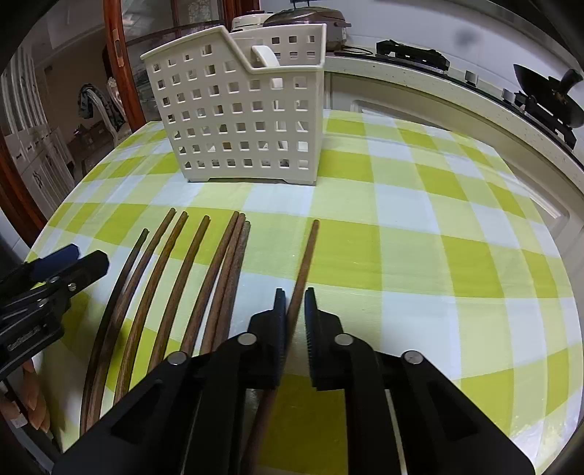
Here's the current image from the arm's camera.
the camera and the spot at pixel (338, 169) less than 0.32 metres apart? yes
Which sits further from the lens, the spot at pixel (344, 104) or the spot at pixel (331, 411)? the spot at pixel (344, 104)
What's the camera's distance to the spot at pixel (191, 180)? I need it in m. roughly 0.219 metres
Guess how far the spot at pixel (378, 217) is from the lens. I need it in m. roughly 0.174 metres
